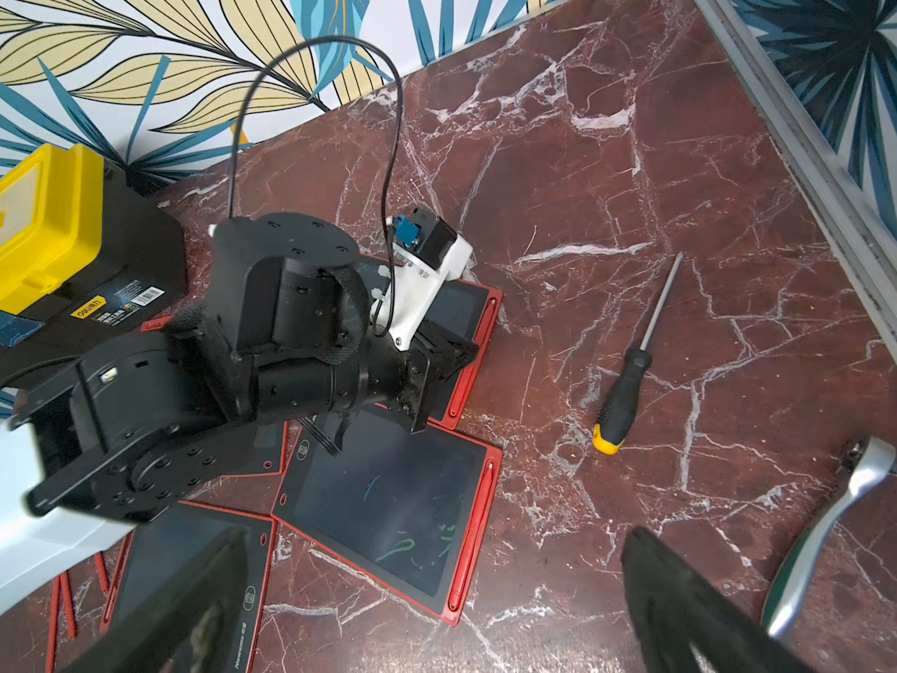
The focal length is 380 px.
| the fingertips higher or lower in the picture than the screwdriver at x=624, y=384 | Lower |
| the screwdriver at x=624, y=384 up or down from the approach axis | Down |
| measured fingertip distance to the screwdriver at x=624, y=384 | 277 millimeters |
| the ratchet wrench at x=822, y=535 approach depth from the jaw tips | 109 millimeters |
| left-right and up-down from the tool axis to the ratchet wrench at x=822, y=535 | Right: 262 millimeters, down: 140 millimeters |
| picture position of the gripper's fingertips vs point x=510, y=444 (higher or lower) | Lower |
